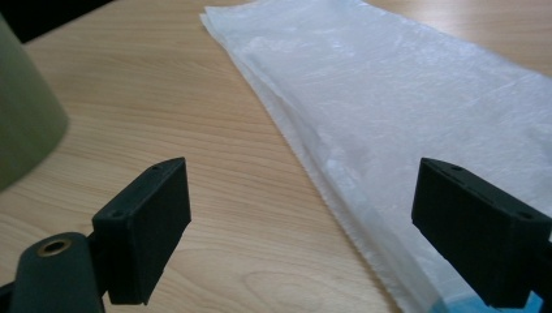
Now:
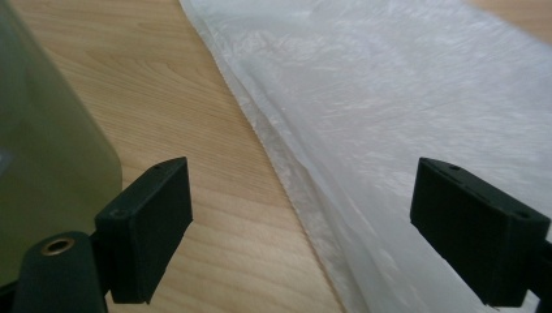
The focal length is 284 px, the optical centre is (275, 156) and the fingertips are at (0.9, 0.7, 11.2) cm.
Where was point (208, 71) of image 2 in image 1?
[225, 64]
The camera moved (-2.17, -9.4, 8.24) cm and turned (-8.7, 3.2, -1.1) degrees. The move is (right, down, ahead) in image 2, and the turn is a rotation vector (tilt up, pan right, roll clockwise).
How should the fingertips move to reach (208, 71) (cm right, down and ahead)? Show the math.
Same point in image 1: (225, 64)
Lens distortion: small
Without the rotation = (225, 64) rotated by (8.7, -3.2, 1.1) degrees = (207, 11)
Disparity in y = 11 - 71 = -60 px
Pixels from centre = 11 - 156 = -145 px
Depth = (focal length * move down - pixels from centre * move ahead) / disparity = (284 * (-9.4) - (-145) * 8.24) / (-60) = (-2669.6 - (-1194.8)) / (-60) = -1474.8 / (-60) = 24.6 cm
Right of the camera = (x - centre x) * depth / focal length = (208 - 275) * 24.6 / 284 = -5.8 cm
Down from the camera = (y - centre y) * depth / focal length = (71 - 156) * 24.6 / 284 = -7.4 cm
Offset = (right, down, depth) - fingertips = (-5.8, -7.4, 24.6) - (0.9, 0.7, 11.2) = (-6.7, -8.1, 13.4) cm
Between the fingers? no
